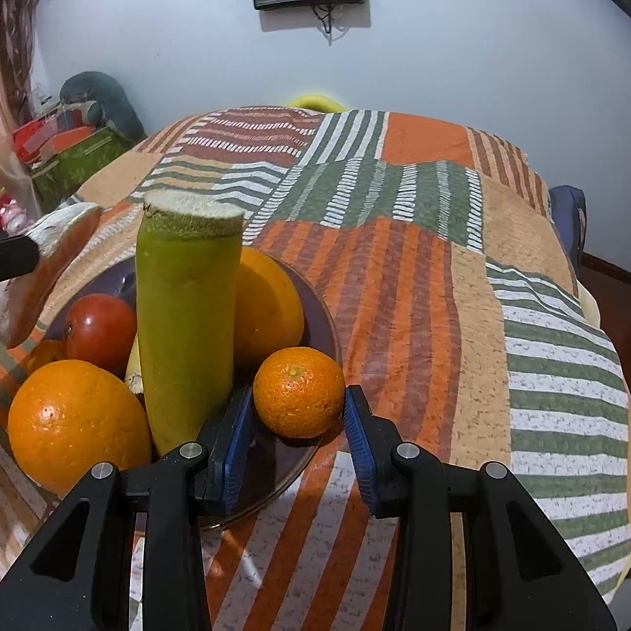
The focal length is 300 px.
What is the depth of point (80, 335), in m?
0.125
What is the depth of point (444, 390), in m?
0.137
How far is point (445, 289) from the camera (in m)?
0.187
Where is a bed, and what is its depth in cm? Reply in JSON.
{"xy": [450, 301], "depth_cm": 17.8}
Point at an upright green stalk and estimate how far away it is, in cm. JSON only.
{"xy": [188, 316], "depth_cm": 8.5}
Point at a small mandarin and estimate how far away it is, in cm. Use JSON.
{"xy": [299, 392], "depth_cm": 10.4}
